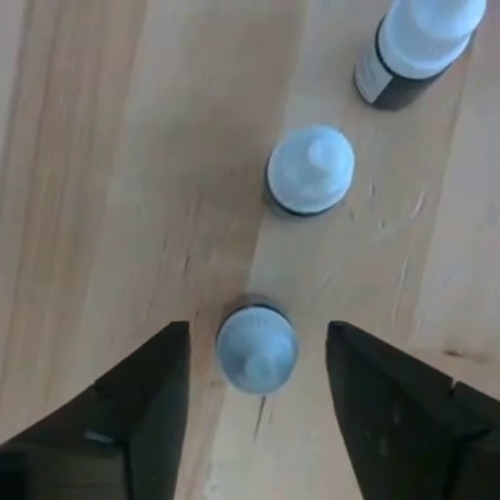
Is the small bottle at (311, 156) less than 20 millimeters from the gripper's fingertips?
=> no
